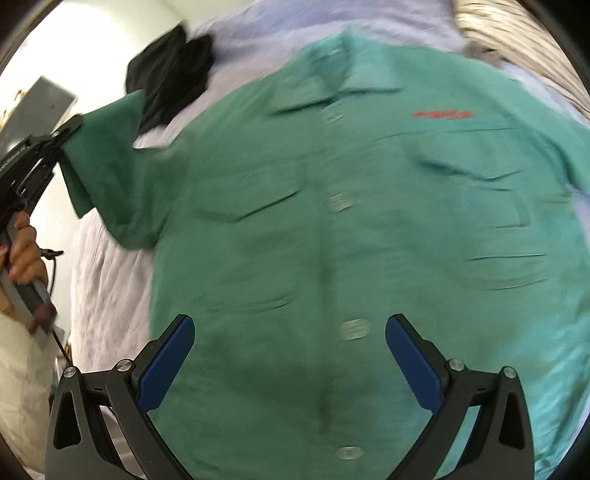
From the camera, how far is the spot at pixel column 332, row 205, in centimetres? Estimated at 19.8 centimetres.
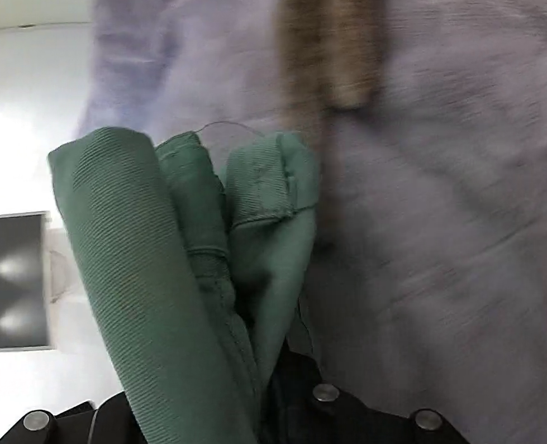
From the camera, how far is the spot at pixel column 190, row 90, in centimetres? Estimated at 34.7 centimetres.
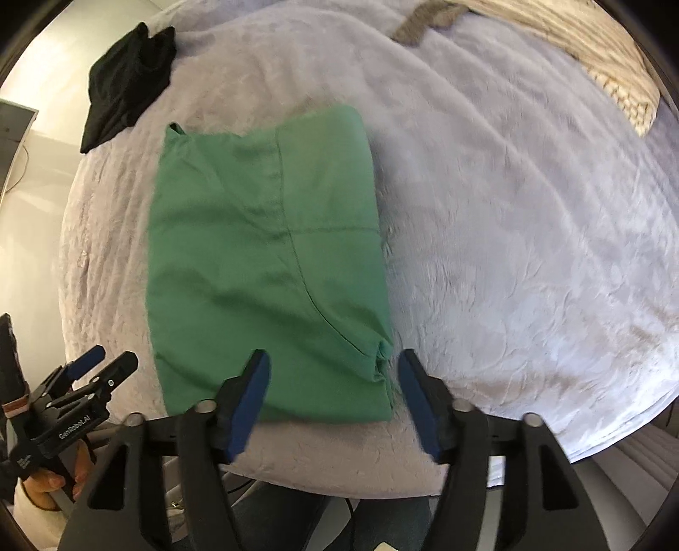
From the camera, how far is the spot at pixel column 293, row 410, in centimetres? Estimated at 20.7 centimetres.
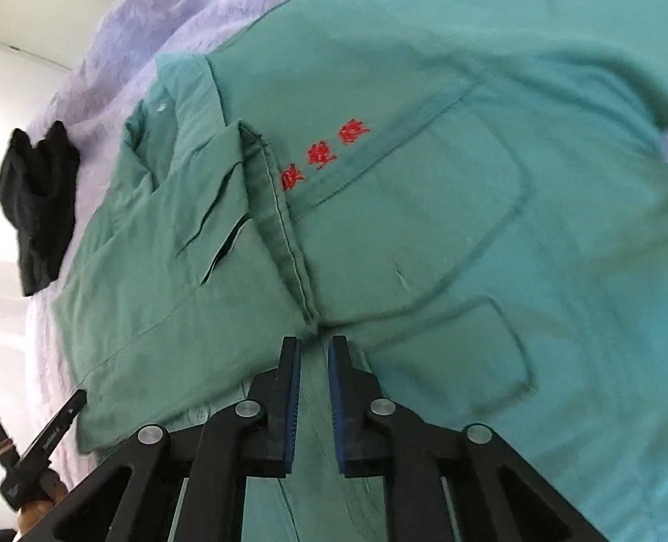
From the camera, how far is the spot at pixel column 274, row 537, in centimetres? Estimated at 13.6 centimetres.
